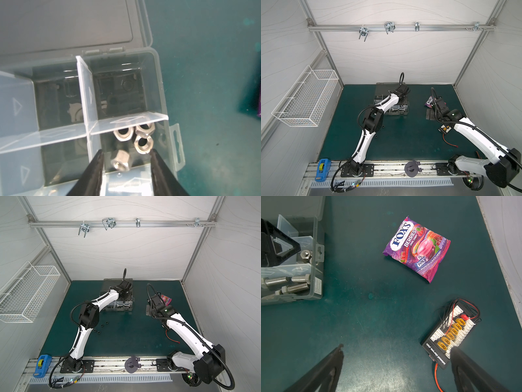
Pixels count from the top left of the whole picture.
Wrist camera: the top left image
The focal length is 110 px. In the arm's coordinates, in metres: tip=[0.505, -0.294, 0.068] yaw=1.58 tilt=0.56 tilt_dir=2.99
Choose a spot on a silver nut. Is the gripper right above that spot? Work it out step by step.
Silver nut: pixel (121, 160)
Spot straight below the gripper: (122, 143)
Error right in the image ≈ 0.000 m
Error up in the image ≈ -0.020 m
Image right, in the arm's axes = (cos(yaw), sin(yaw)) = (cos(1.58), sin(1.58)) = (-0.009, 1.000)
Image up, in the arm's axes = (-sin(yaw), cos(yaw)) = (-1.000, -0.009)
Move = error right × image right + error up × image up = 0.000 × (-0.009, 1.000) + (-0.020) × (-1.000, -0.009) = (0.020, 0.000) m
Target = tip + move = (0.505, -0.294) + (0.020, 0.000) = (0.525, -0.294) m
Length of the move = √(0.020² + 0.000²) = 0.02000 m
Lined up (within 0.02 m)? 0.02000 ≥ 0.02, so no
